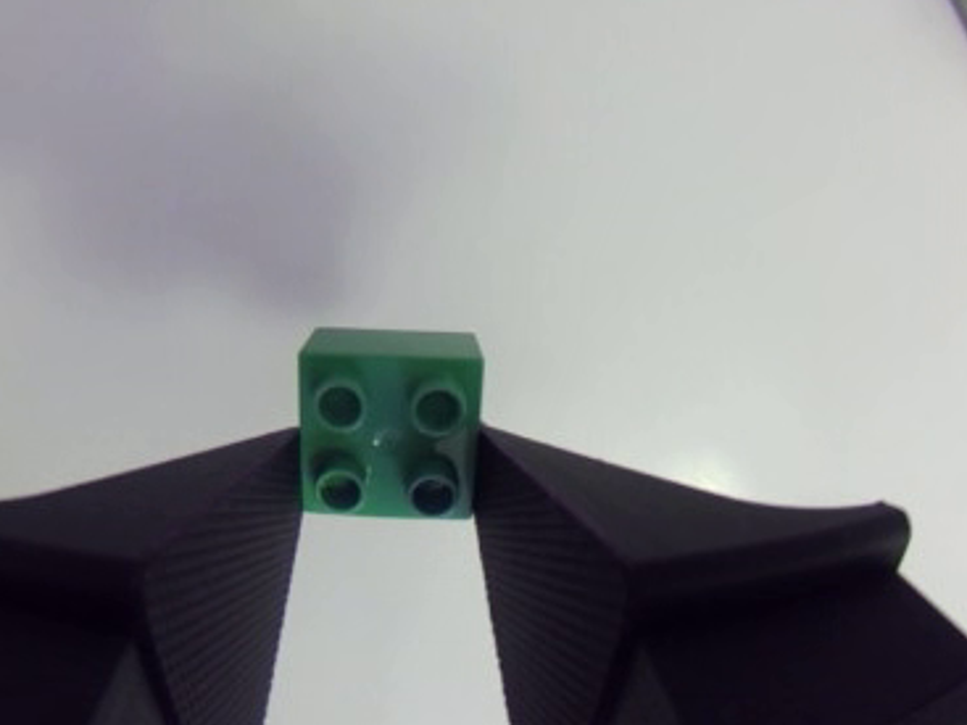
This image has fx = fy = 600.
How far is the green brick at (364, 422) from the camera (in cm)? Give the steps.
Actual size ≈ 2.9 cm
Edge pixels: (299, 420), (478, 427)
Size in pixels = √((478 - 299)² + (427 - 420)²) = 179 px
Distance from the camera = focal length · actual size / size in pixels = 600 · 2.9 / 179 = 9.7 cm
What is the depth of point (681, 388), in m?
0.173
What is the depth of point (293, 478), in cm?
9.6
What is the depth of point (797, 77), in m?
0.172
